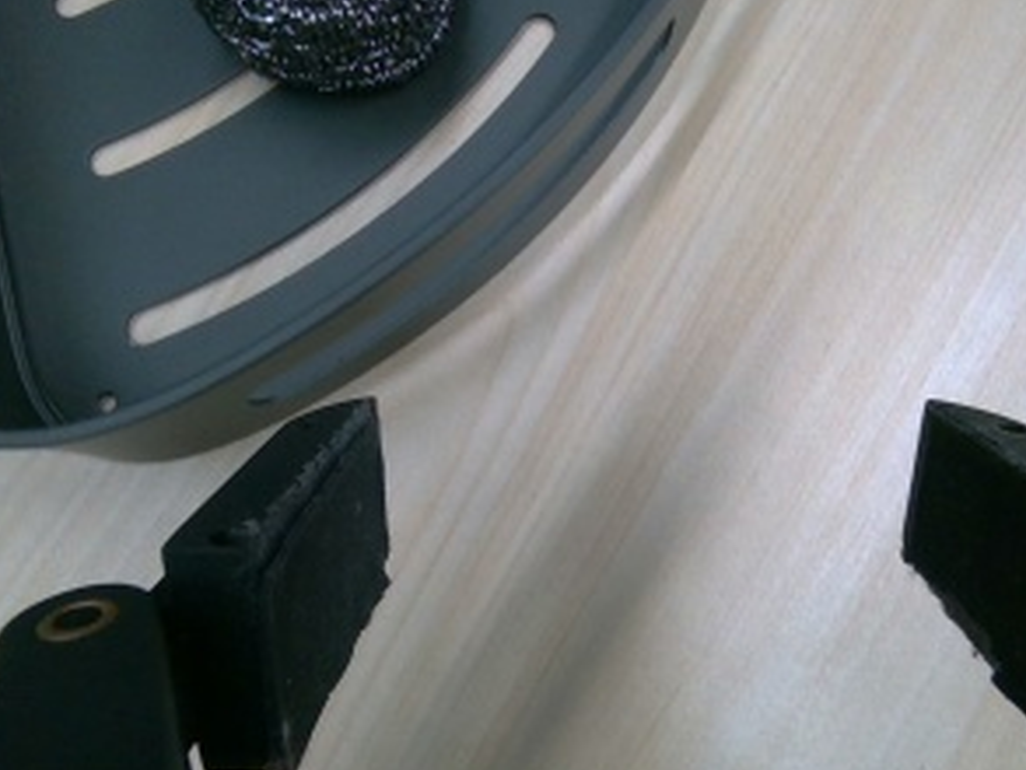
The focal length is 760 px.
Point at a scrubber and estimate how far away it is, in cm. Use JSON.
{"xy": [320, 22], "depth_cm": 14.5}
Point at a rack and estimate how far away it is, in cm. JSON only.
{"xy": [50, 243], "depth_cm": 16.8}
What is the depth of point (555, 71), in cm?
17.6
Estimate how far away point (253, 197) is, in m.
0.17
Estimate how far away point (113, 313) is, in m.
0.17
